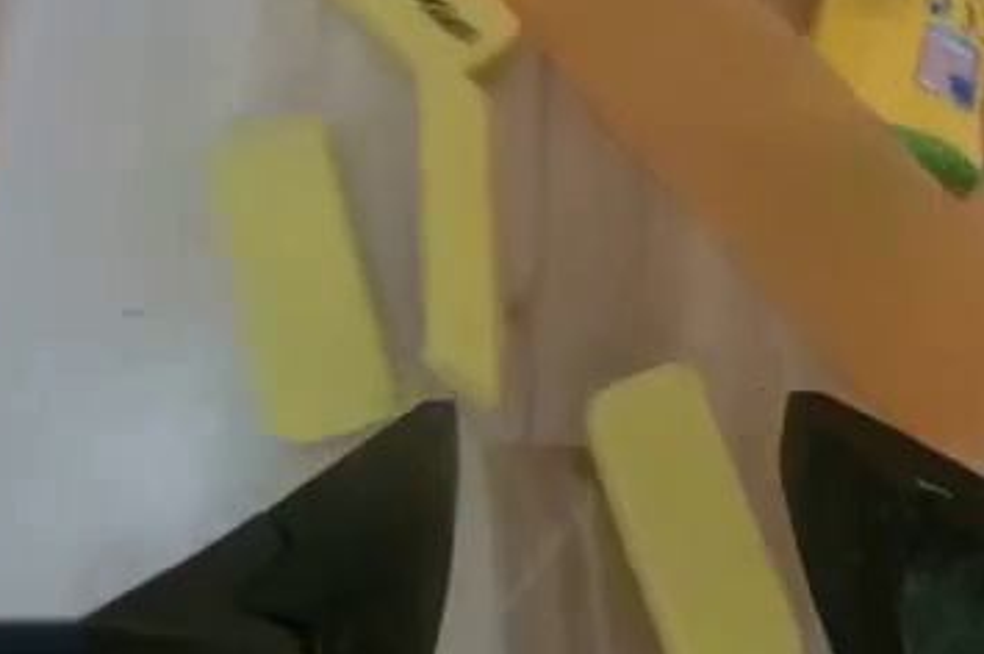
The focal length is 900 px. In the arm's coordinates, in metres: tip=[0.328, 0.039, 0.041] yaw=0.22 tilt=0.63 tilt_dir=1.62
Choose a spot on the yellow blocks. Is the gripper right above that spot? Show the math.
Yellow blocks: at (688, 538)
Where the gripper would land: (571, 465)
Error right in the picture ≈ 0.019 m
Error up in the picture ≈ -0.012 m
Picture right, in the arm's axes = (cos(yaw), sin(yaw)) = (cos(0.22), sin(0.22)) = (0.976, 0.218)
Picture up, in the arm's axes = (-sin(yaw), cos(yaw)) = (-0.218, 0.976)
Move = error right * picture right + error up * picture up = 0.019 * (0.976, 0.218) + (-0.012) * (-0.218, 0.976) = (0.021, -0.008) m
Target = tip + move = (0.328, 0.039) + (0.021, -0.008) = (0.349, 0.031) m
Length of the move = sqrt(0.021^2 + (-0.008)^2) = 0.022 m
Lined up (within 0.02 m)? 0.022 >= 0.02, so no
